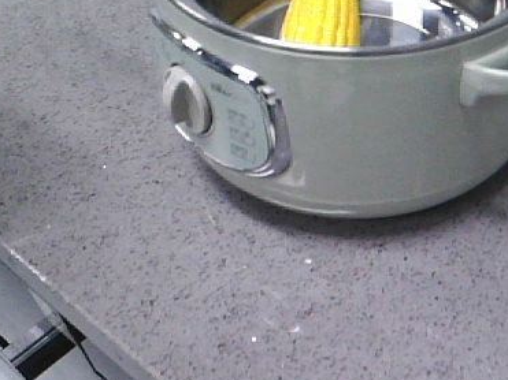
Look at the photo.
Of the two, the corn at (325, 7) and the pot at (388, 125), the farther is the corn.
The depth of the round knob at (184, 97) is 36.8 centimetres.
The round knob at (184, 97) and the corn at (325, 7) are 11.4 centimetres apart.
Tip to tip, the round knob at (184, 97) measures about 3.9 centimetres.
